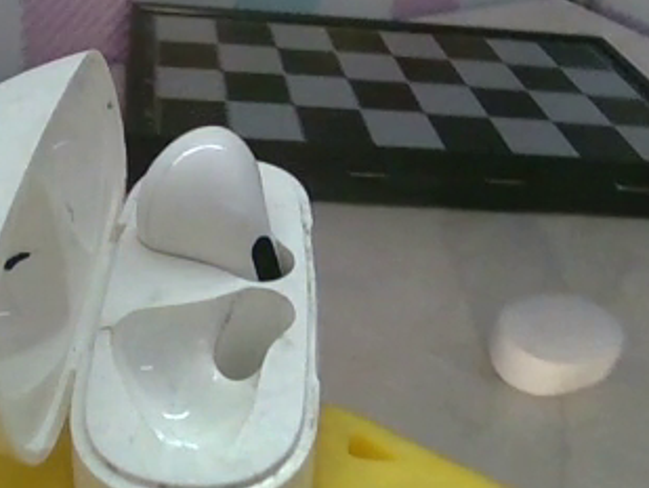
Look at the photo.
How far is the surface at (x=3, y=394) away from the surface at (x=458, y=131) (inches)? 18
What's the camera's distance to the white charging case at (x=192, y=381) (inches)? 3
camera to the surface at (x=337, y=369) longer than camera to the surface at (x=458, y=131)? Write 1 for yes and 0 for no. 0
